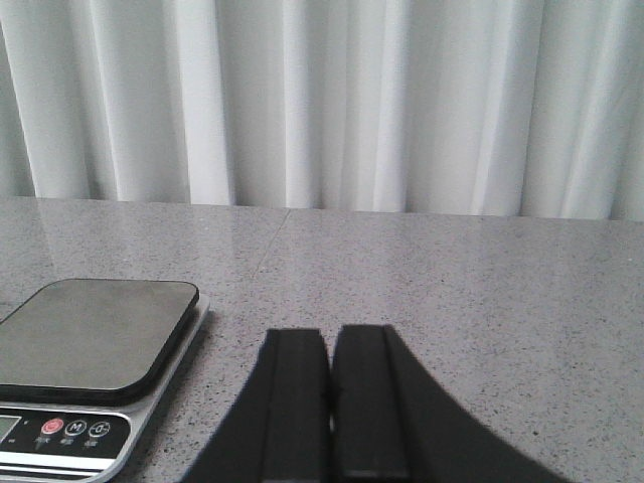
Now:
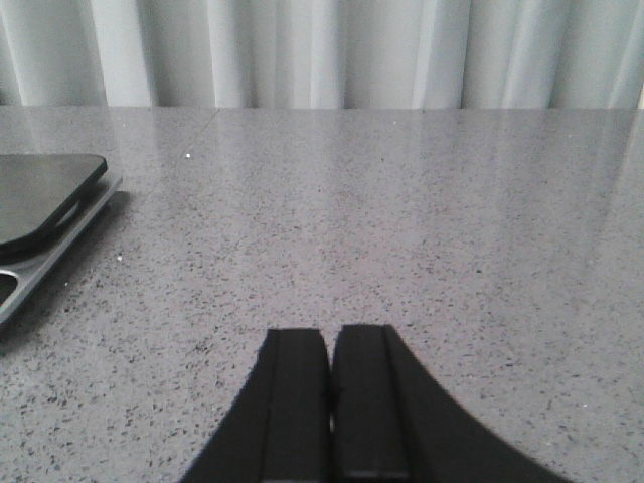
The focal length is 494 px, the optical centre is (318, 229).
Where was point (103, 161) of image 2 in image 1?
[195, 290]
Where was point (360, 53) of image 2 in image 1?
[422, 162]
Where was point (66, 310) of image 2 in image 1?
[165, 450]
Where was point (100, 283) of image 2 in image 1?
[192, 420]
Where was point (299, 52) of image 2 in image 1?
[365, 161]
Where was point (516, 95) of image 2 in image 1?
[576, 204]
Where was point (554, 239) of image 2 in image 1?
[611, 397]
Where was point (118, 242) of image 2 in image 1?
[206, 371]
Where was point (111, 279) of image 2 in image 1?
[201, 416]
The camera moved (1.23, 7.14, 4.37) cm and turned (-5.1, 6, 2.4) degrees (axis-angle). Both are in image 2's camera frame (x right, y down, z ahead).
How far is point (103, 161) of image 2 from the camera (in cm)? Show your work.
Match in image 1: (195, 290)
Lens distortion: small
Without the rotation = (195, 290) rotated by (5.1, -6, -2.4) degrees = (141, 253)
Shift in y = 253 − 161 = 92 px
Pixels from centre = 253 − 229 = 24 px
Depth = (focal length × move down − pixels from centre × move ahead) / shift = (494 × 7.14 − 24 × 4.37) / 92 = (3527.16 − 104.88) / 92 = 3422.28 / 92 = 37.2 cm
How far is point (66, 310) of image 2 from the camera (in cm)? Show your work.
Match in image 1: (165, 450)
Lens distortion: small
Without the rotation = (165, 450) rotated by (5.1, -6, -2.4) degrees = (122, 413)
Shift in y = 413 − 310 = 103 px
Pixels from centre = 413 − 229 = 184 px
Depth = (focal length × move down − pixels from centre × move ahead) / shift = (494 × 7.14 − 184 × 4.37) / 103 = (3527.16 − 804.08) / 103 = 2723.08 / 103 = 26.4 cm
